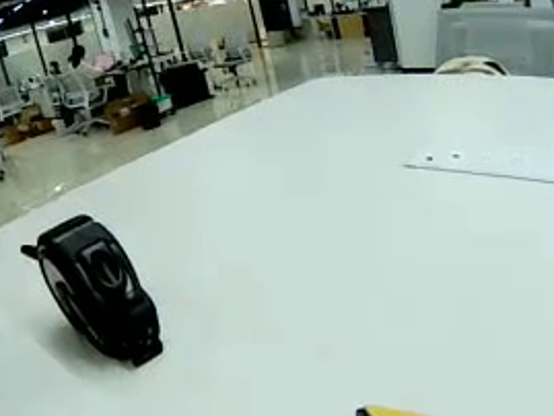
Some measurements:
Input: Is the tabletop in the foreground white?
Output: Yes, it is white.
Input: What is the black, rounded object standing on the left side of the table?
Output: It appears to be a tape measure.
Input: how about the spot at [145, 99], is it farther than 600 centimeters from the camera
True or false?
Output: false
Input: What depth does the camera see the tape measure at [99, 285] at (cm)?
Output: approximately 24.7 centimeters
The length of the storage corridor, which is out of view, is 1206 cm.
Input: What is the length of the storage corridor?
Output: The storage corridor is 1206 cm long.
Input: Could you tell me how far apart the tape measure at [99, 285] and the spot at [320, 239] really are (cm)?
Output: approximately 19.3 centimeters
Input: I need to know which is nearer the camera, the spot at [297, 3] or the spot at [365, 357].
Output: the spot at [365, 357]
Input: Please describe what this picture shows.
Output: The picture shows a white table with a few items on it, set in a large indoor workspace with chairs and boxes in the background.
